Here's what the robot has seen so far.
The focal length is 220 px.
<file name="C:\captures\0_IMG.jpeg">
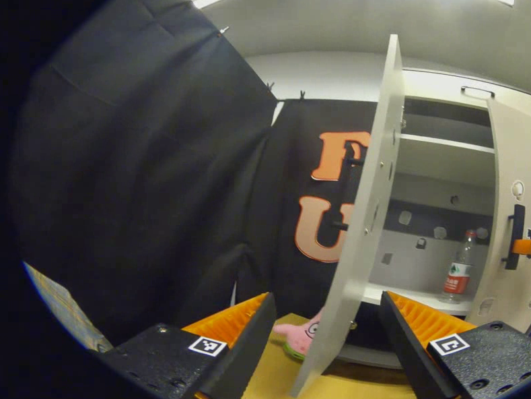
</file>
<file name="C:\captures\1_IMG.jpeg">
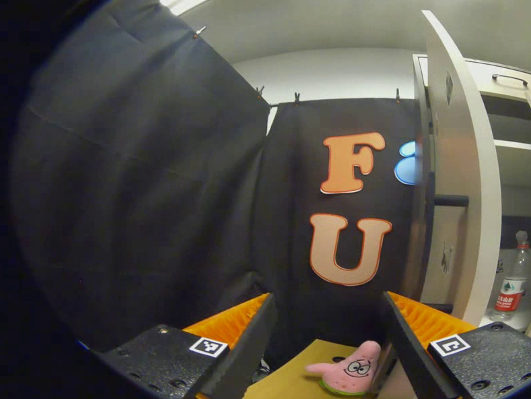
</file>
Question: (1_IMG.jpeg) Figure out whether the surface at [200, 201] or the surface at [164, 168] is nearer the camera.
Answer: the surface at [164, 168]

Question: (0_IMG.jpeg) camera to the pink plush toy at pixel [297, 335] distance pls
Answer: about 21.2 inches

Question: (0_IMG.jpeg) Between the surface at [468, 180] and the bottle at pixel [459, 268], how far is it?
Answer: about 13.8 inches

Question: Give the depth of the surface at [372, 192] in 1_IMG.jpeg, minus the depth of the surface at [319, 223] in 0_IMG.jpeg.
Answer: -7.4 inches

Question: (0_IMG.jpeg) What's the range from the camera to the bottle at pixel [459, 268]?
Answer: about 12.9 inches

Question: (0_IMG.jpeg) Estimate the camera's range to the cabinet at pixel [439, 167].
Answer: about 18.8 inches

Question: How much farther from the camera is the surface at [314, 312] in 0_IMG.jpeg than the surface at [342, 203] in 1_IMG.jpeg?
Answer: 4.7 inches

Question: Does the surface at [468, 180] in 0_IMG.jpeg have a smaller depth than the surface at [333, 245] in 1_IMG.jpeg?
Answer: yes

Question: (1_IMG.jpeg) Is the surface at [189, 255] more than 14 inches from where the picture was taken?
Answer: yes

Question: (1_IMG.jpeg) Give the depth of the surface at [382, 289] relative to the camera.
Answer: about 25.7 inches

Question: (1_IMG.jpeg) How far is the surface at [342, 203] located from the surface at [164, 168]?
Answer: about 24.8 inches

